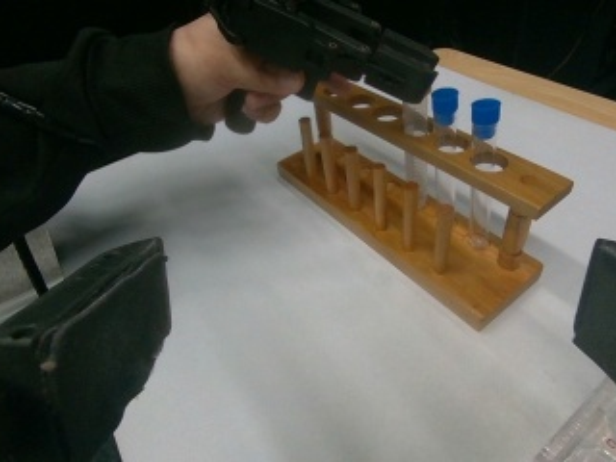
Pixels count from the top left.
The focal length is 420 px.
(1) Point to a rack.
Solution: (461,274)
(2) Straight-line distance, point (384,330) to point (518,351), in centimetres? Digits only.
Solution: 8.4
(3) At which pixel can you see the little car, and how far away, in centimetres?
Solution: not in the image
